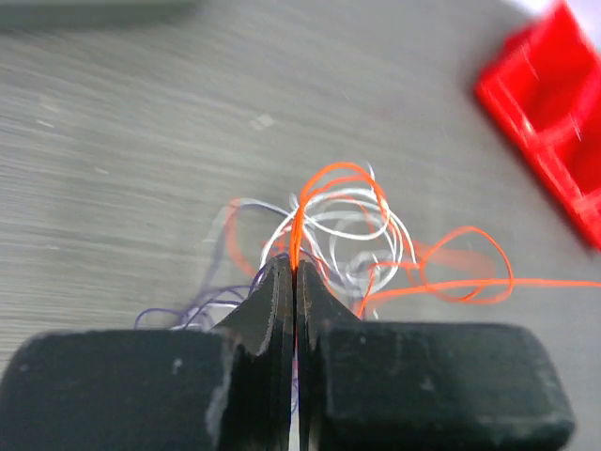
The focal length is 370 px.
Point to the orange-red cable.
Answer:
(297,230)

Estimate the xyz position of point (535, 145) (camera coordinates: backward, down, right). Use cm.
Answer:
(-50.2, -11.3, 32.3)

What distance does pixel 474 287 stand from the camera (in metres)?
0.474

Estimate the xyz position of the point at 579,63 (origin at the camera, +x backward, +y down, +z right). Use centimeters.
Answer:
(-53.8, -24.2, 41.1)

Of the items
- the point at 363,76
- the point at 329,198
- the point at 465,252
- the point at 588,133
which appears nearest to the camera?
the point at 329,198

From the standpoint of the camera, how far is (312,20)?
42.3 cm

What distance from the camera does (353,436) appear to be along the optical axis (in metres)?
0.029

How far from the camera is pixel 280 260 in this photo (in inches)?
5.60

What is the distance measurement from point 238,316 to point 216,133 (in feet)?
0.982

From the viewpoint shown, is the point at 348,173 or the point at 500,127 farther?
the point at 500,127

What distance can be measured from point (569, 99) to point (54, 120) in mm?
632

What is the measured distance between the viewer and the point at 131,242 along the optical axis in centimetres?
31.3

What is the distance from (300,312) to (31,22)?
1.150ft

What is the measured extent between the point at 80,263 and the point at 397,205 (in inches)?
13.03

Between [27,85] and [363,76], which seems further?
[363,76]

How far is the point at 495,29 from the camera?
56.4 centimetres

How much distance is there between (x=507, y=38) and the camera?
0.571 m

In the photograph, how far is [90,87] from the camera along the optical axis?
316 mm
